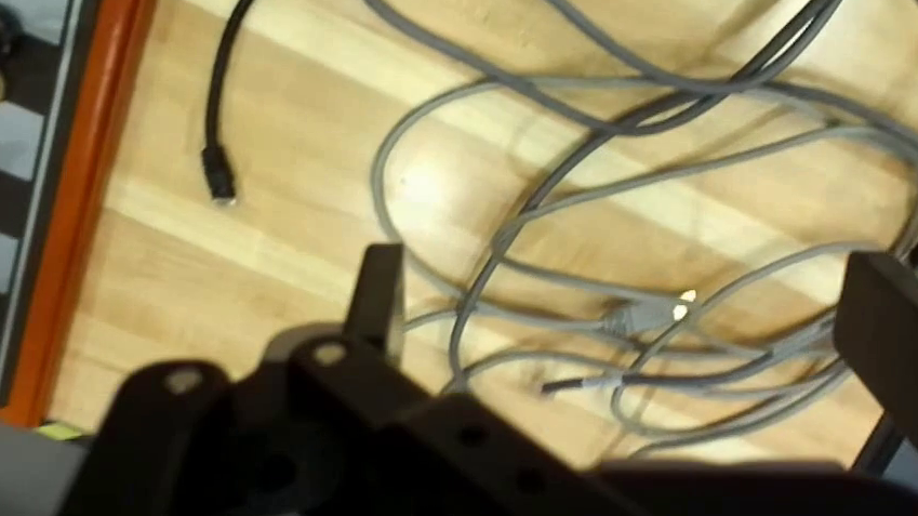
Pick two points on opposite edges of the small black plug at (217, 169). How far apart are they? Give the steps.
True size ≈ 3.2 cm
Opposite edges: (211, 144), (226, 204)
Apparent size = √((226 - 211)² + (204 - 144)²) = 62 px
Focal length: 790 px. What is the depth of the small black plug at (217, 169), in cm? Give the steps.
Depth = focal length × true size / apparent size = 790 × 3.2 / 62 = 40.8 cm
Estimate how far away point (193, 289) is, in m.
0.448
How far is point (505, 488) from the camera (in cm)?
8.1
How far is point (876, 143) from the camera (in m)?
0.385
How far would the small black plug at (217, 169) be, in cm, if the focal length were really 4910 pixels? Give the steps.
Depth = focal length × true size / apparent size = 4910 × 3.2 / 62 = 253.4 cm
